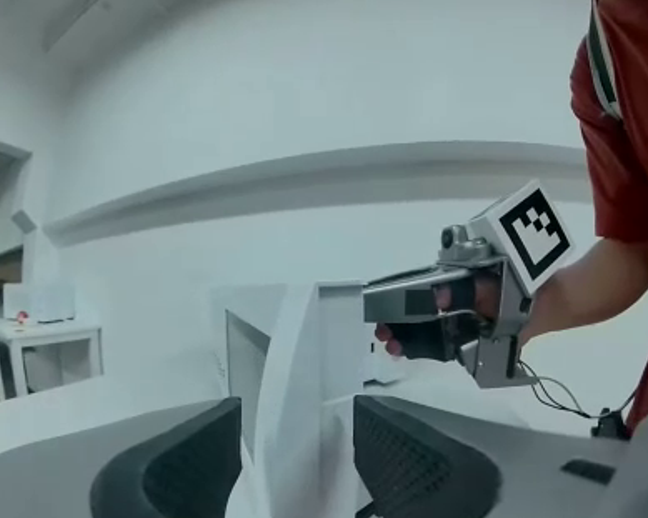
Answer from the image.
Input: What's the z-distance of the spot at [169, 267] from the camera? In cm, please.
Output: 114 centimeters.
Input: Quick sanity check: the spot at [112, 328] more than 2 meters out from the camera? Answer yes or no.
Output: No.
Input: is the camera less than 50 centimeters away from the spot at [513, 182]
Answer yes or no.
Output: No.
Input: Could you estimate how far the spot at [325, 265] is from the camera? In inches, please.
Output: 39 inches.
